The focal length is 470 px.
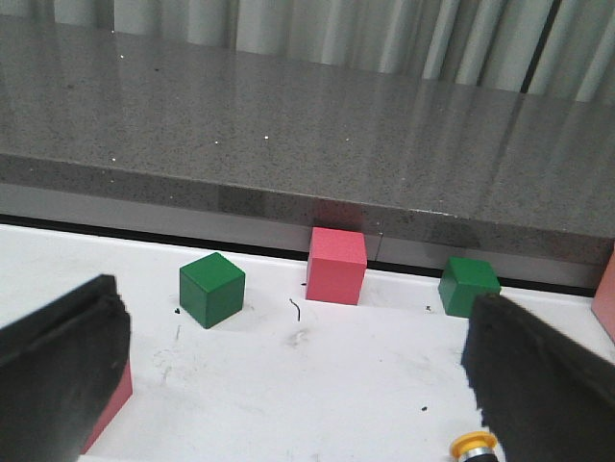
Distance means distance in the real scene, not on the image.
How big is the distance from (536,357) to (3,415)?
0.08 m

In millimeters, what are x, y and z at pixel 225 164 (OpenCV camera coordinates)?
(-102, -56, 579)

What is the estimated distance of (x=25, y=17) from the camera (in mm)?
1067

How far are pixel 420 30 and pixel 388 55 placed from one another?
0.301 feet

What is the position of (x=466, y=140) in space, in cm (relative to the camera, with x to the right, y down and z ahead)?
(25.8, -11.3, 77.1)

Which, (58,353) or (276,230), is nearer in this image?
(58,353)

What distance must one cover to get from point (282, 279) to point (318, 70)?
0.61m

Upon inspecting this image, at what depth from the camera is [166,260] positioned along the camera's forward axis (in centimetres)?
55.5

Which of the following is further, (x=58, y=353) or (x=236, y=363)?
(x=236, y=363)

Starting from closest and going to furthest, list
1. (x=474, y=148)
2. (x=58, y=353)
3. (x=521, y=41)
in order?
(x=58, y=353) < (x=474, y=148) < (x=521, y=41)

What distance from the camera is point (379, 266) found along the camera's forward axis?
1.963 ft

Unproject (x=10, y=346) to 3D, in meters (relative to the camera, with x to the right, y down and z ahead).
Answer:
(-0.042, 0.019, 0.067)

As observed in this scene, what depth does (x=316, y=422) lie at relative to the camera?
1.318ft

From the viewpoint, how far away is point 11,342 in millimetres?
68

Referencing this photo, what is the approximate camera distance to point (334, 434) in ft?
1.29

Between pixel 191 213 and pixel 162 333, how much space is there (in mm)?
155

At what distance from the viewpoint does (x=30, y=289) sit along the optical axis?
0.49m

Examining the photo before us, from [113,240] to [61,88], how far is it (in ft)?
0.98

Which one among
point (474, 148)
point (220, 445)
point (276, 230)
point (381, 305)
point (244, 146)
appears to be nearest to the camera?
point (220, 445)

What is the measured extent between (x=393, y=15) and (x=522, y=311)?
1067 millimetres

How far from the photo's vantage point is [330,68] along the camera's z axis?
105.4 cm

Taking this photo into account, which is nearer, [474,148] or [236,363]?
[236,363]

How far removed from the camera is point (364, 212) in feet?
1.80
